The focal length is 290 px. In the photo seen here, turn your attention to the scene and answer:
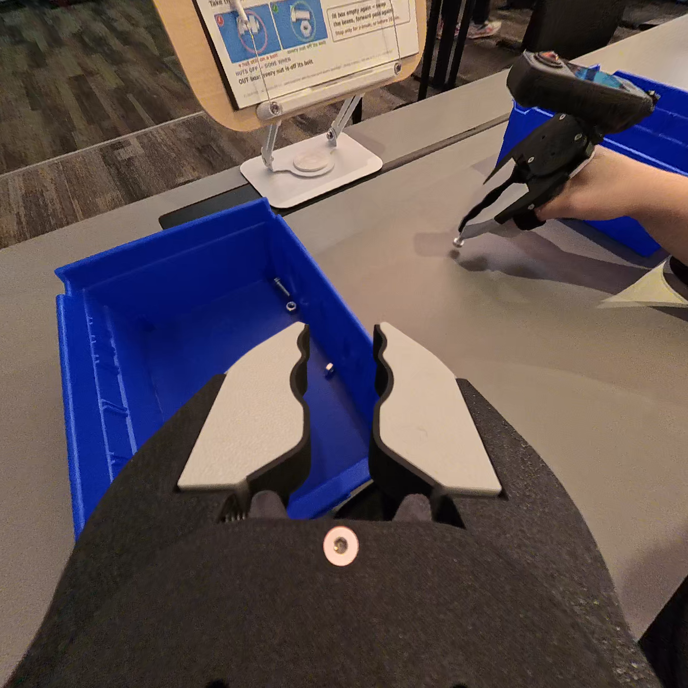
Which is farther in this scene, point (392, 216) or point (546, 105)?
point (392, 216)

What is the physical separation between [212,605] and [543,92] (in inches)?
14.58

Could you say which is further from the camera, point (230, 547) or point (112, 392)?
point (112, 392)

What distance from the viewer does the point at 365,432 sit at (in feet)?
0.943

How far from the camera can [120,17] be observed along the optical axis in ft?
11.767

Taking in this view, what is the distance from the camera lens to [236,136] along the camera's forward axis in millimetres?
2010

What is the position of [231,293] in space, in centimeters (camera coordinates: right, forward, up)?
(-14.7, 37.9, 6.7)

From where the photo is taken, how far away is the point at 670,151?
44.9cm

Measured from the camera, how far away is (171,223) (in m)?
0.457

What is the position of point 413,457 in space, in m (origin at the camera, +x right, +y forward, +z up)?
(0.017, 0.069, -0.027)

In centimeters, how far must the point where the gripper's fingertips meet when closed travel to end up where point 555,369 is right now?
29.5

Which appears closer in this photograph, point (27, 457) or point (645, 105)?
point (645, 105)

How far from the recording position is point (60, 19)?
11.911 feet

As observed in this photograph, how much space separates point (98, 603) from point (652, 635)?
0.372 meters

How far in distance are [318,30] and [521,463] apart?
0.485 meters

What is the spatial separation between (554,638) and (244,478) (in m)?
0.057

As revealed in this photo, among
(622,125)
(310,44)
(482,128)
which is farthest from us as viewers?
(482,128)

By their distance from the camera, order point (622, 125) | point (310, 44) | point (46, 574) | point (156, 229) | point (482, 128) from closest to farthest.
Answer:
point (46, 574)
point (622, 125)
point (310, 44)
point (156, 229)
point (482, 128)

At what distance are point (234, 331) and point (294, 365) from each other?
0.278 meters

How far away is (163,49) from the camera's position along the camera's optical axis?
2953mm

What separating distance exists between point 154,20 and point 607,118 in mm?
5488

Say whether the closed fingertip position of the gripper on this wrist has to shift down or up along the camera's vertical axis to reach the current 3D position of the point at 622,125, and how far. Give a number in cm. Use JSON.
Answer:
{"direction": "up", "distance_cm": 18.9}

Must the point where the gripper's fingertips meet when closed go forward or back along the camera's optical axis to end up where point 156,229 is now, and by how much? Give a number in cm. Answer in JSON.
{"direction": "forward", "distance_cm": 30.5}

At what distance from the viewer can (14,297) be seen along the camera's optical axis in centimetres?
38.8

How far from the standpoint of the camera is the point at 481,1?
2.896 meters

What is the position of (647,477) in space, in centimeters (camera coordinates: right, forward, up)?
(27.7, 26.3, -12.1)

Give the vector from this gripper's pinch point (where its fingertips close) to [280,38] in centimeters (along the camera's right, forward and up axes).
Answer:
(-7.0, 18.0, 33.6)
